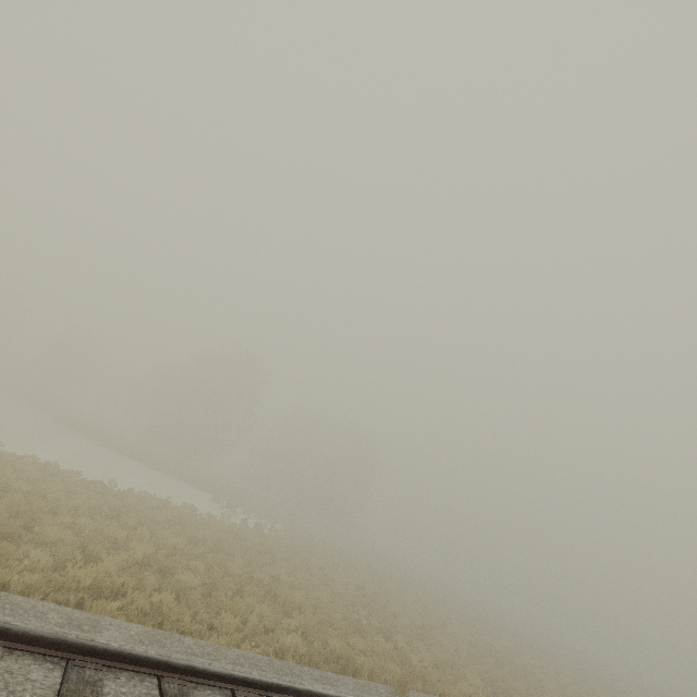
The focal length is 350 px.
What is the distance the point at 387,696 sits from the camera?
8242 mm

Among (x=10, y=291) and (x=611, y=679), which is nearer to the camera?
(x=611, y=679)

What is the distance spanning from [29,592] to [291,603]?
302 inches

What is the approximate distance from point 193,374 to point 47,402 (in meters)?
18.0

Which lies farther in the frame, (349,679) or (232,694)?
(349,679)

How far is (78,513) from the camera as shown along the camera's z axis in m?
11.8

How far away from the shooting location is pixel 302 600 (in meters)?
12.8

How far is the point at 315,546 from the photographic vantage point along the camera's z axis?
28812 millimetres

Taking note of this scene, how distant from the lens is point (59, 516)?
10047 millimetres

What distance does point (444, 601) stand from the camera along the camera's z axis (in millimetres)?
31375

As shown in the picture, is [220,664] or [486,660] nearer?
[220,664]

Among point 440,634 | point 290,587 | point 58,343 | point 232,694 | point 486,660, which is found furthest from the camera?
point 58,343

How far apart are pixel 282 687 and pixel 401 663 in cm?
791

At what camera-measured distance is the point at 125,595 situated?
25.9 feet

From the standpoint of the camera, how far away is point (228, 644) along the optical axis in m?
7.78

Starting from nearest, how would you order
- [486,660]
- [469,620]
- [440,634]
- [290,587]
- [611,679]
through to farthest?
[290,587] < [486,660] < [440,634] < [469,620] < [611,679]

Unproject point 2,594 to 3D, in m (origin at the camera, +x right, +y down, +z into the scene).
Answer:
(-5.62, 3.99, 5.67)

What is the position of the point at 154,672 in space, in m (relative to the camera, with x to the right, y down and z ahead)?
(-2.82, 4.69, 5.05)
